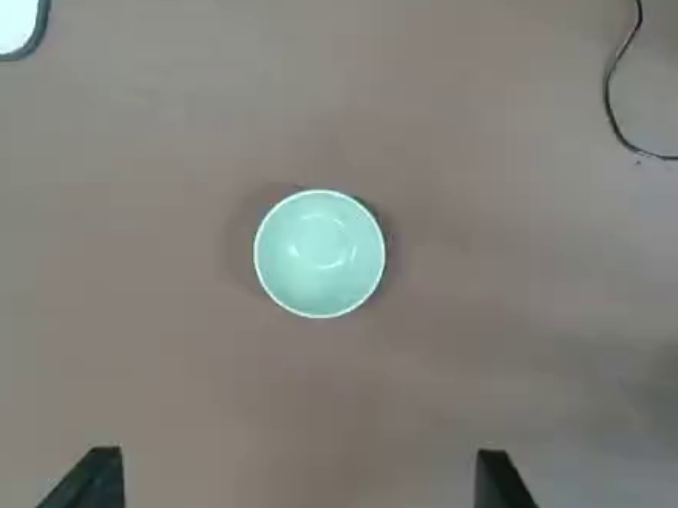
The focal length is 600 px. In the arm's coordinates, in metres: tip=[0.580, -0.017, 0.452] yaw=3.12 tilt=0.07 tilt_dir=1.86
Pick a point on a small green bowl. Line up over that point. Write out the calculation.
Small green bowl: at (320, 250)
Where the gripper would land: (324, 230)
Error right in the image ≈ -0.005 m
Error up in the image ≈ -0.020 m
Image right, in the arm's axes = (cos(yaw), sin(yaw)) = (cos(3.12), sin(3.12)) = (-1.000, 0.022)
Image up, in the arm's axes = (-sin(yaw), cos(yaw)) = (-0.022, -1.000)
Move = error right × image right + error up × image up = -0.005 × (-1.000, 0.022) + (-0.020) × (-0.022, -1.000) = (0.005, 0.020) m
Goal = tip + move = (0.580, -0.017) + (0.005, 0.020) = (0.585, 0.003) m
Length of the move = √(0.005² + 0.020²) = 0.021 m
Lined up before moving (within 0.02 m)? 0.021 ≥ 0.02, so no
